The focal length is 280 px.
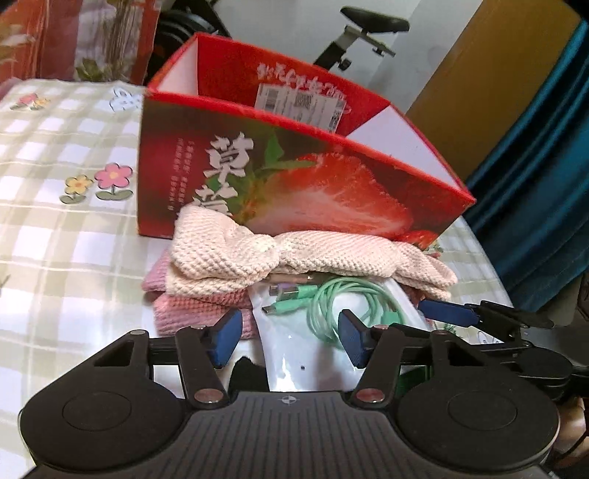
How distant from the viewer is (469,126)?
0.640 metres

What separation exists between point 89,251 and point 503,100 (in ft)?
3.228

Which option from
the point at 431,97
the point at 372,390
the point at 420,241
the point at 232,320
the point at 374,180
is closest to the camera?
the point at 372,390

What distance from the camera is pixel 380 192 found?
0.693 ft

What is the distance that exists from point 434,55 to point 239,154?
0.963m

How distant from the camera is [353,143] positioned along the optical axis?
0.172 m

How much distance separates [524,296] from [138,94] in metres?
0.863

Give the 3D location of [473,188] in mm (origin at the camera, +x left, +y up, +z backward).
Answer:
(-620, 207, -768)

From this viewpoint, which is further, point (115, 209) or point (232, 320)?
point (115, 209)

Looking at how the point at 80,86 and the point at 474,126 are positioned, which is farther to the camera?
the point at 474,126

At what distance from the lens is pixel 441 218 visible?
252mm

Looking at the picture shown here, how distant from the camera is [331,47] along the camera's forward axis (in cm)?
78.1

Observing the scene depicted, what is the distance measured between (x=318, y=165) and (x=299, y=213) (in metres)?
0.048

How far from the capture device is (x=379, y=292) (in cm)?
22.9

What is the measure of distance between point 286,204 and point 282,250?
36mm

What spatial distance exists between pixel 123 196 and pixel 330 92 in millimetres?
302

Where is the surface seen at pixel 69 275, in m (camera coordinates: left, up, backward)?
(0.170, -0.019, -0.162)

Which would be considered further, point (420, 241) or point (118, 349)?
point (420, 241)

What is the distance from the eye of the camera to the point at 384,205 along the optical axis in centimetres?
22.5

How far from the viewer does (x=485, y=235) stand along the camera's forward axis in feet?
2.454

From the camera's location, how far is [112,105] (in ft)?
0.983

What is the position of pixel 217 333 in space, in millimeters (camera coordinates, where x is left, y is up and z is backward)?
(29, -33, -103)

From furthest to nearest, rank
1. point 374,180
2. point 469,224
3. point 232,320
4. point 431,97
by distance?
point 469,224 > point 431,97 > point 374,180 > point 232,320
